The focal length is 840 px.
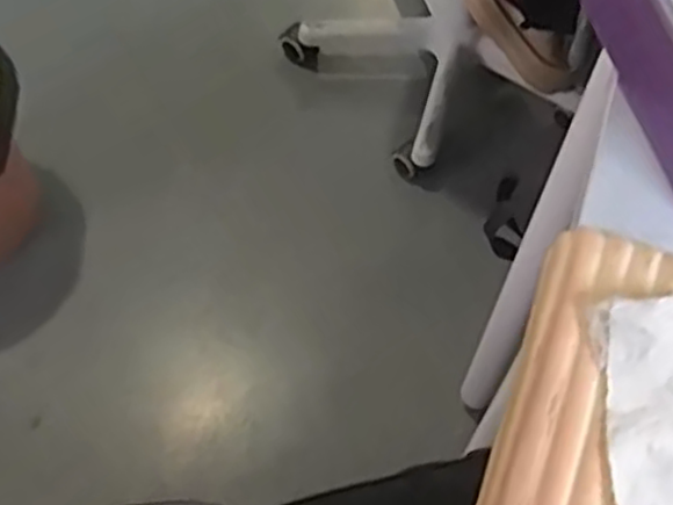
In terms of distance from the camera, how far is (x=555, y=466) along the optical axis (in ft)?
0.95

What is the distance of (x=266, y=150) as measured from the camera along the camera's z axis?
4.119 ft

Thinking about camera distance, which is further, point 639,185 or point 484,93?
point 484,93

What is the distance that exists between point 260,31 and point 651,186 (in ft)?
4.38

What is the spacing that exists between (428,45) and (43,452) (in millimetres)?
854

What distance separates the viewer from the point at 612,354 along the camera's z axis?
30.3 cm

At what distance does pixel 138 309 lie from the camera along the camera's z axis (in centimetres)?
123.1

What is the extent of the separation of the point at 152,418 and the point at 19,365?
8.17 inches

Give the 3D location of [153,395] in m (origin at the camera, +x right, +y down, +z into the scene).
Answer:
(-0.246, 0.197, 1.174)

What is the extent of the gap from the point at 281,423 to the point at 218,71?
29.42 inches

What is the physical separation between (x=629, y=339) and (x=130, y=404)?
96.7 centimetres

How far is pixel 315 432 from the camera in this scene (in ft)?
3.73

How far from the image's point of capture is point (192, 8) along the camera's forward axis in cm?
161.6

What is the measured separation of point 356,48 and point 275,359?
568 millimetres

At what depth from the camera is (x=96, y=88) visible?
1.62 m

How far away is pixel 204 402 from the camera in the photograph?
1.16m

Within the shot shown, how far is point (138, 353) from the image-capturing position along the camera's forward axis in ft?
3.95

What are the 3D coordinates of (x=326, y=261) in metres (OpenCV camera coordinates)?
(-0.011, 0.014, 1.195)

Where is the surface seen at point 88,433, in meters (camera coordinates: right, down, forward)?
(-0.326, 0.243, 1.152)
